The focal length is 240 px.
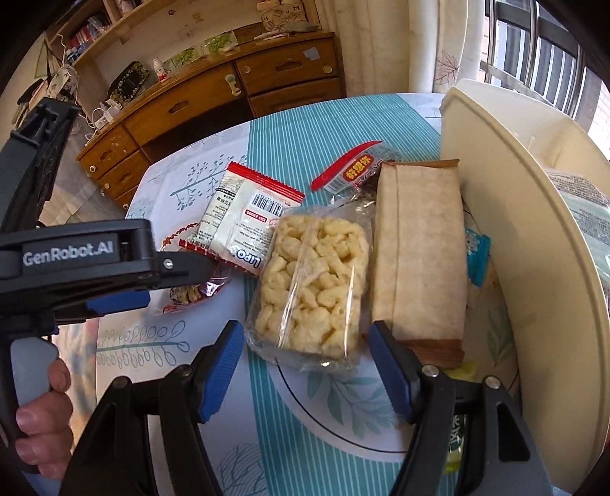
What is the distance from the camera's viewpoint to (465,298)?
107 mm

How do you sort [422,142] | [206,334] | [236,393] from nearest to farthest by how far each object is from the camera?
[236,393] → [206,334] → [422,142]

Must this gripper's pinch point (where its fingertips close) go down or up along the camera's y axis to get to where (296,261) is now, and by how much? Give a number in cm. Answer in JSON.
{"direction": "up", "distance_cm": 3.7}

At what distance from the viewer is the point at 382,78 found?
0.314 meters

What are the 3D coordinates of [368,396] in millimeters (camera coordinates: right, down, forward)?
(38, 79, 119)

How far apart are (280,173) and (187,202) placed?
0.366ft

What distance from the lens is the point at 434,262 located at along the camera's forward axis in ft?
0.387

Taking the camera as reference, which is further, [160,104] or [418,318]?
[160,104]

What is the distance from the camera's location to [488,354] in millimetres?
111

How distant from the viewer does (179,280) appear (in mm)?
112

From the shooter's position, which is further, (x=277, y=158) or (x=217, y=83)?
(x=217, y=83)

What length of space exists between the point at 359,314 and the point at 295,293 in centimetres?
3.6

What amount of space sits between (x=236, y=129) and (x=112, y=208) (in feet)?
3.688

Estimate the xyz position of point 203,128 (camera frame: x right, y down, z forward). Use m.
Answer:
(-0.398, -0.521, 0.730)

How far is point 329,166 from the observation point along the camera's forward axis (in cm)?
20.0

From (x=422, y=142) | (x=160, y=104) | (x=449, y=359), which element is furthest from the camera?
(x=160, y=104)

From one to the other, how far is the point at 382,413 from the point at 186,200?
27.4cm

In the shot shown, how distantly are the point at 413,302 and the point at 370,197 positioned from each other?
93mm

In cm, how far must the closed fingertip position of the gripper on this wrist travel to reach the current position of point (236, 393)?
6.9

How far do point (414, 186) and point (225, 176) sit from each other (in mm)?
141

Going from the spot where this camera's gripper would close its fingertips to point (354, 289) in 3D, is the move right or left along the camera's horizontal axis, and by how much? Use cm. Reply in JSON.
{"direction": "right", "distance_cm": 2.5}

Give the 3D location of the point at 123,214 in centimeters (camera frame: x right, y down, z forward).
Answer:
(-102.3, -27.3, 99.0)

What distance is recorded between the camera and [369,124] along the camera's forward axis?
9.54 inches

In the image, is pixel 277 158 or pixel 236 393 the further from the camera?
pixel 277 158

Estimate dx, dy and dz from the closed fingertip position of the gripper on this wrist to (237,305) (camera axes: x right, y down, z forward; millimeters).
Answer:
(-51, -5, 34)

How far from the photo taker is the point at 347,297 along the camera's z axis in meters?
0.120

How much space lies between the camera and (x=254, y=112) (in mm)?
717
